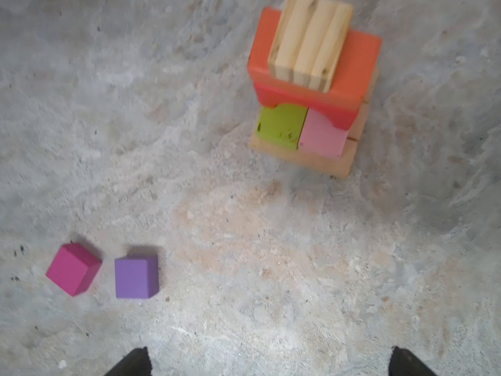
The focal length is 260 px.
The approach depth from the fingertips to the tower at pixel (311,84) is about 71mm.
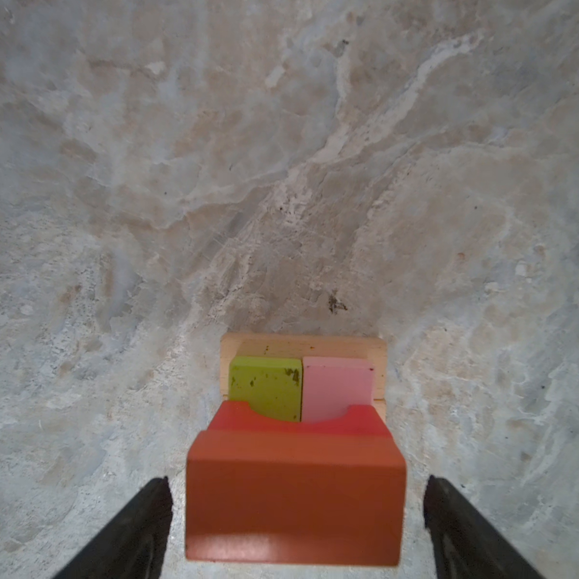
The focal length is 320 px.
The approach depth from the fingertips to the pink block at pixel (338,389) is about 42mm.
